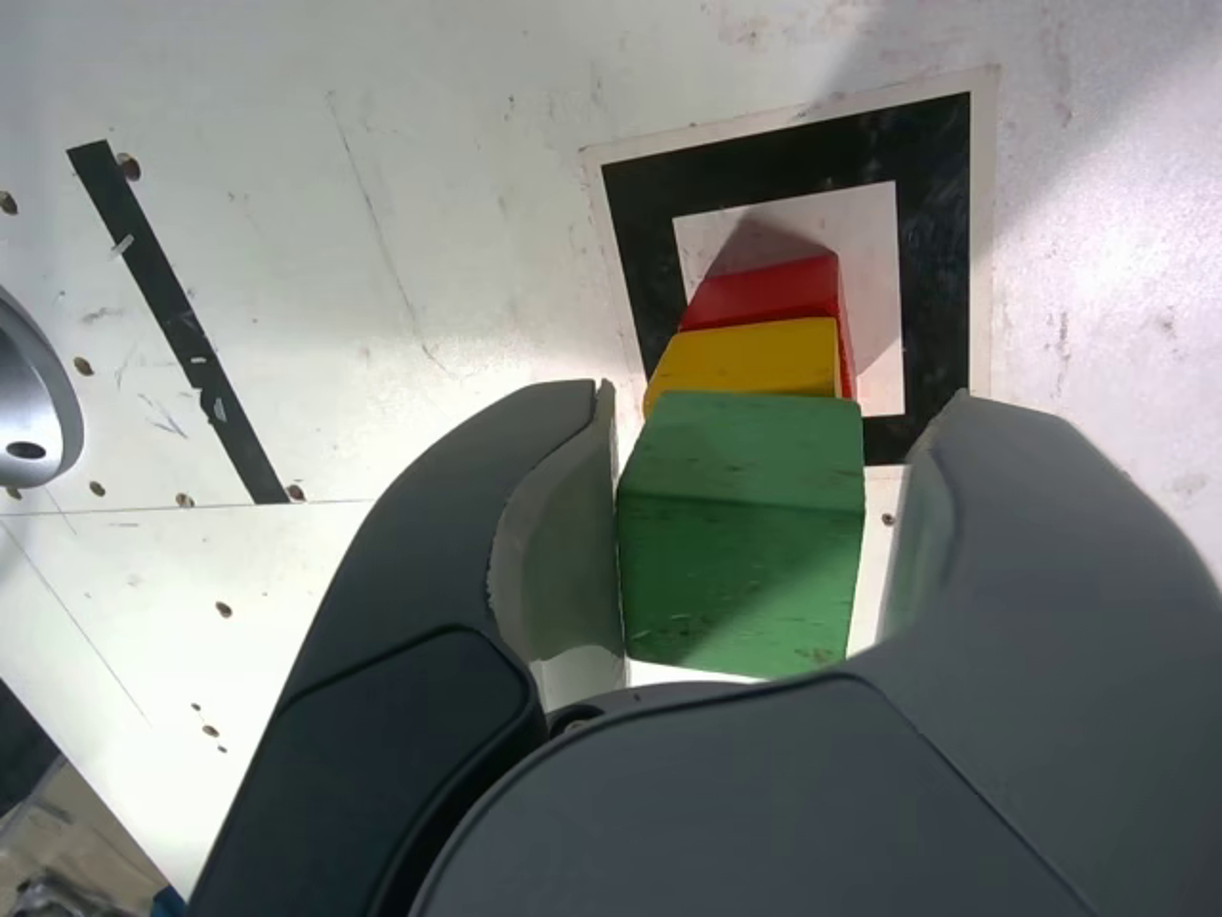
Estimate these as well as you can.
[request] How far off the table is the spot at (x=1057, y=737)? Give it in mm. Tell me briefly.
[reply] It's 176 mm up.
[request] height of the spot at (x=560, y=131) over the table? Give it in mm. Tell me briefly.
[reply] It's 0 mm up.
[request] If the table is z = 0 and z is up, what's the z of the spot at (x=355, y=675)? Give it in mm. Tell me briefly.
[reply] Its height is 179 mm.
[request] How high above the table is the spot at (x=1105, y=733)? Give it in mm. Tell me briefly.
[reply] Its height is 175 mm.
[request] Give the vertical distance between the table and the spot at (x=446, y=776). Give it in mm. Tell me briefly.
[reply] Its height is 186 mm.
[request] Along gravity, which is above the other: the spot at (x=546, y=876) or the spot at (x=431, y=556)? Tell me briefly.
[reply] It's the spot at (x=546, y=876).
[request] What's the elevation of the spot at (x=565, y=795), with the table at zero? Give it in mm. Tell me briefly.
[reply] Its height is 187 mm.
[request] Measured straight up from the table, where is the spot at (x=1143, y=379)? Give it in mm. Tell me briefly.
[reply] It's 0 mm up.
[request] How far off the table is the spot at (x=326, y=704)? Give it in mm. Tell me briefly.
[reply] Its height is 182 mm.
